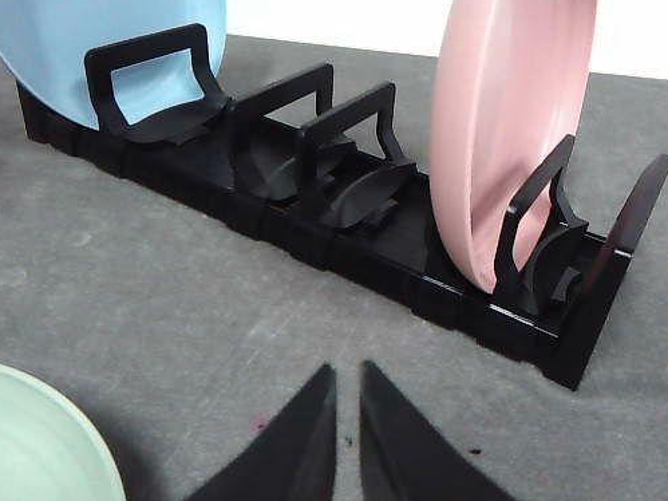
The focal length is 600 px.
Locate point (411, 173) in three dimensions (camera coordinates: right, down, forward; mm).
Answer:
(52, -52, 403)

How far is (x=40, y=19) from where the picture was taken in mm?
390

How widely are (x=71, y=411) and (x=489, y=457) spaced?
0.161 meters

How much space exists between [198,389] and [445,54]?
17.1 cm

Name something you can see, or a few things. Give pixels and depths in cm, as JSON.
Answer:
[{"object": "pink plate", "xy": [509, 94], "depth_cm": 33.7}, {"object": "black dish rack", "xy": [348, 220], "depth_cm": 35.2}]

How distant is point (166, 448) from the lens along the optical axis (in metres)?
0.241

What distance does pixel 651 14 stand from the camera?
620 millimetres

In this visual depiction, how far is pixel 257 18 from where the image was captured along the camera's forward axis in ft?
2.210

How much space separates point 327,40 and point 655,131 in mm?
354

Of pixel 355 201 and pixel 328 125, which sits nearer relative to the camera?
pixel 328 125

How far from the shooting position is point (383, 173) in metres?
0.385

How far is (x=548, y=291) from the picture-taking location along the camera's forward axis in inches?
12.51

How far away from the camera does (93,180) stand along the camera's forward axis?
1.308ft

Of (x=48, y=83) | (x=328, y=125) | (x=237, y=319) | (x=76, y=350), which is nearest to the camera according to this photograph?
(x=76, y=350)

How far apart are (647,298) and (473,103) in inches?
7.88

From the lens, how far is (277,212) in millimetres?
343

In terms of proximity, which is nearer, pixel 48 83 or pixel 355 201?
pixel 355 201

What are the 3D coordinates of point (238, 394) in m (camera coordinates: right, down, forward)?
(-0.041, 0.062, 0.265)
